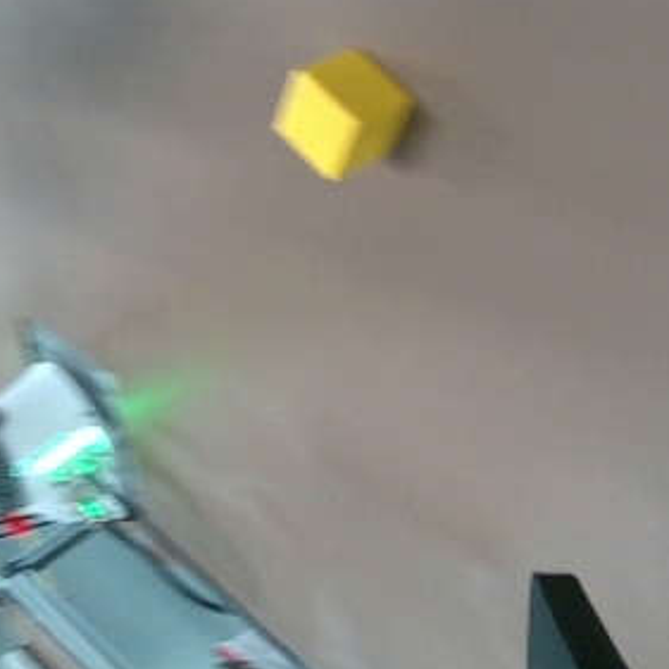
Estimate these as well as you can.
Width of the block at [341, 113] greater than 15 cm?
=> Nope
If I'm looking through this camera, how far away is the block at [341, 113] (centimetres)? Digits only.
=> 51.3
